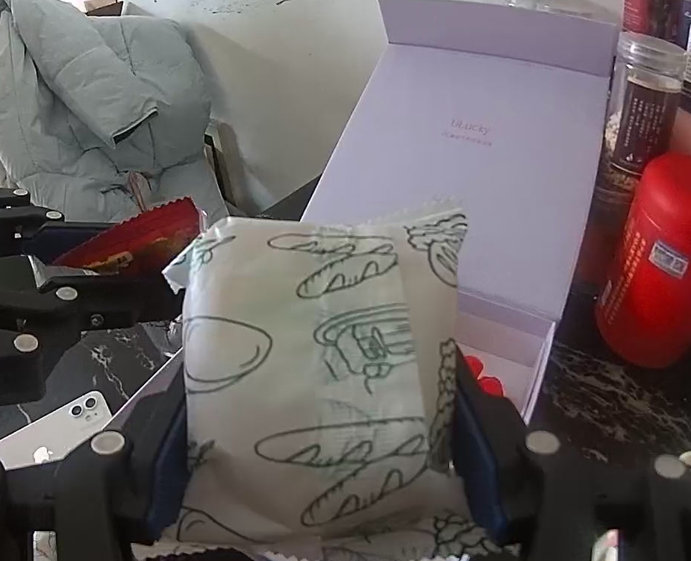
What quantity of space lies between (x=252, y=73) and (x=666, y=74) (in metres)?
0.719

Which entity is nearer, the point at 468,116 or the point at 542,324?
the point at 542,324

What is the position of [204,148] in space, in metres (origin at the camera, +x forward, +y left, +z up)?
(0.975, 0.321, 0.297)

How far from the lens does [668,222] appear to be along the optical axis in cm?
24.9

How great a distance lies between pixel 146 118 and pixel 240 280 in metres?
0.788

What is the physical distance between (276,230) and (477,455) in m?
0.068

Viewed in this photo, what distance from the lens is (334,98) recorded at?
2.290ft

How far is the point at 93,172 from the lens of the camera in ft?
2.403

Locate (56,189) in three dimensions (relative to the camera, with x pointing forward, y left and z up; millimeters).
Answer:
(665, 497, 147)

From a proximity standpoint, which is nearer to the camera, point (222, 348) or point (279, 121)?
point (222, 348)

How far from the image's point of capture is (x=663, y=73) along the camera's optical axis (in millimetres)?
253

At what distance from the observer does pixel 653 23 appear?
295 millimetres

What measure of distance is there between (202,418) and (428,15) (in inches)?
16.10

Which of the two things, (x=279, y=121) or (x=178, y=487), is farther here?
(x=279, y=121)

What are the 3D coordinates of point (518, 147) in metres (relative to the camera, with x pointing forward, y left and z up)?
(0.342, -0.142, 0.105)

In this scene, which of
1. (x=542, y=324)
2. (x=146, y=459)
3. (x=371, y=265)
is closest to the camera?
(x=146, y=459)

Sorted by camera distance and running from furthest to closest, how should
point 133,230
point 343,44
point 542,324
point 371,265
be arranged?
point 343,44
point 542,324
point 133,230
point 371,265

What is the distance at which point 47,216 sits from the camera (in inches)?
6.20

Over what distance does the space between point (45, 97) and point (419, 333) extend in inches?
33.96

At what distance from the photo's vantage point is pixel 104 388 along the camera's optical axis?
347 millimetres

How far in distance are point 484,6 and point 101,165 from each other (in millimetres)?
716

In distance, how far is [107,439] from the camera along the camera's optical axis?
7.6 cm

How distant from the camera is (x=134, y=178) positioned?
32.23 inches
